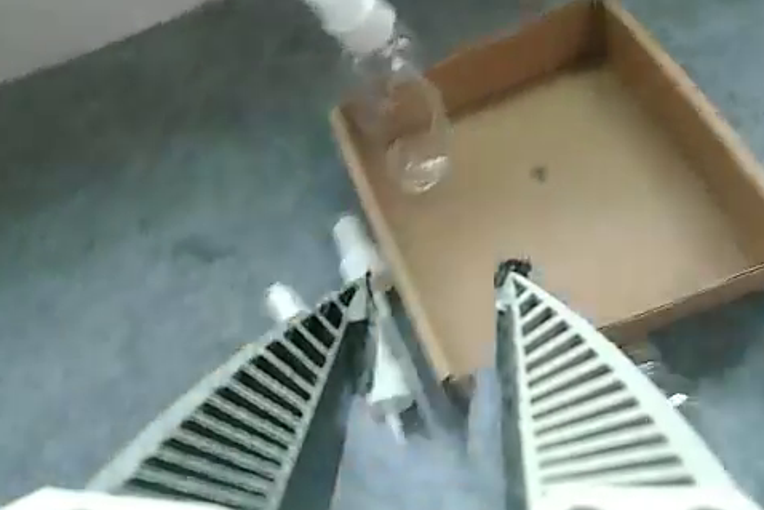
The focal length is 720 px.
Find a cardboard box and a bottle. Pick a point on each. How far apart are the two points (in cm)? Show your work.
Cardboard box: at (600, 171), depth: about 35.0 cm
Bottle: at (397, 107), depth: about 32.2 cm
Gap across the image: about 10.2 cm
Depth gap = 35.0 - 32.2 = 2.8 cm
Distance = sqrt(gap across the image^2 + depth gap^2) = sqrt(10.2^2 + 2.8^2) = 10.6 cm
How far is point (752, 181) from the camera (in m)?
0.289
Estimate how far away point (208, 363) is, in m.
0.345
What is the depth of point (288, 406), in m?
0.103
